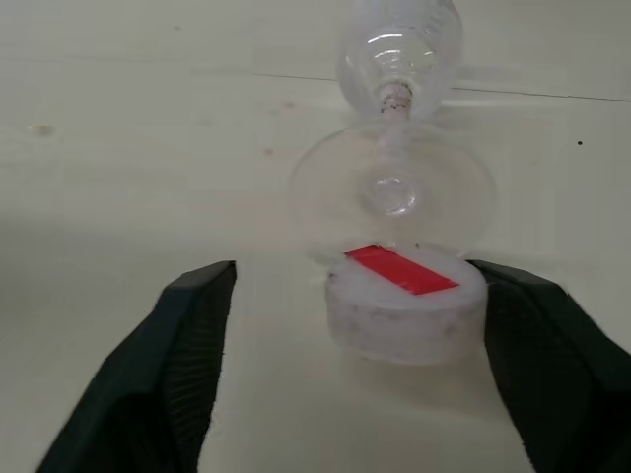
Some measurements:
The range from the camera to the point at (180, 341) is 2.6 in.
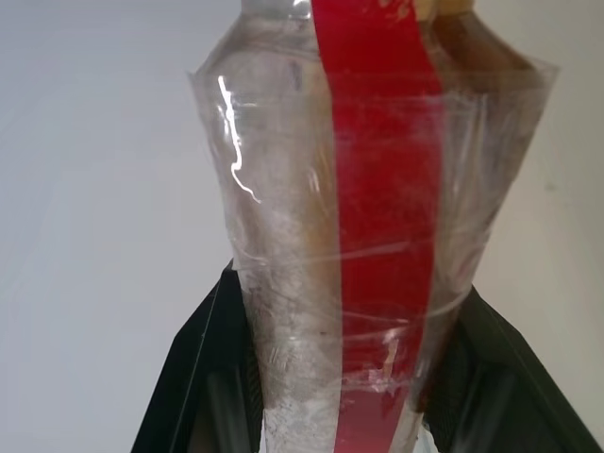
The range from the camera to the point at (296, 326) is 2.6 in.
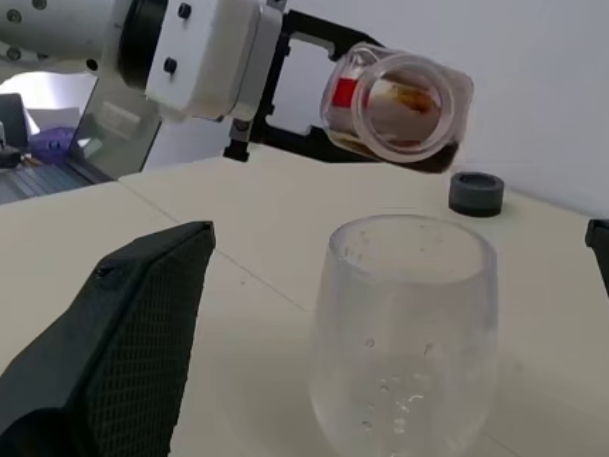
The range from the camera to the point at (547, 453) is 12.0 in.
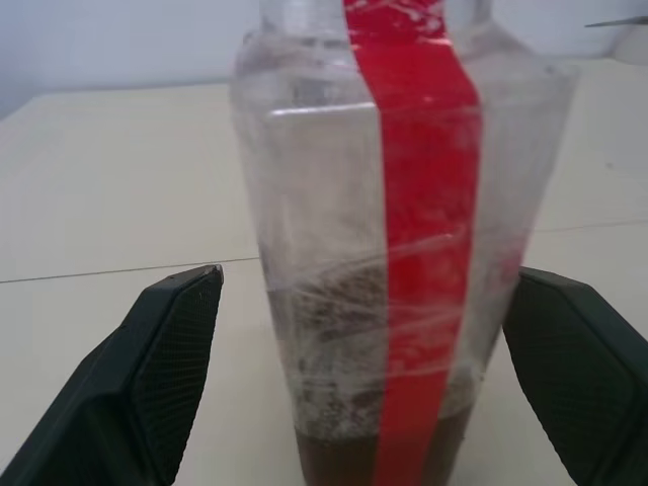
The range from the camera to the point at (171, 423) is 2.6 in.
